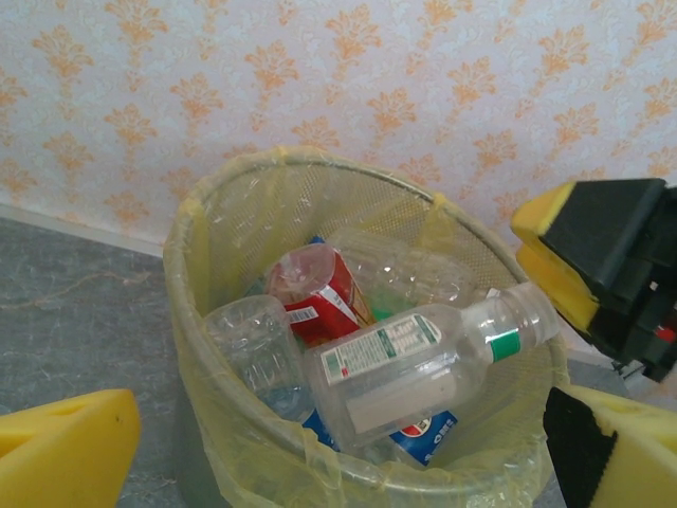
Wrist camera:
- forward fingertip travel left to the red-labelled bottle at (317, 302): 18.5 centimetres
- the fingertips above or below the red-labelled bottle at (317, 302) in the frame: below
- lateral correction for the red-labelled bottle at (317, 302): left
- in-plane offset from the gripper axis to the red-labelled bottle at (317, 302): left by 1.5 centimetres / down by 8.8 centimetres
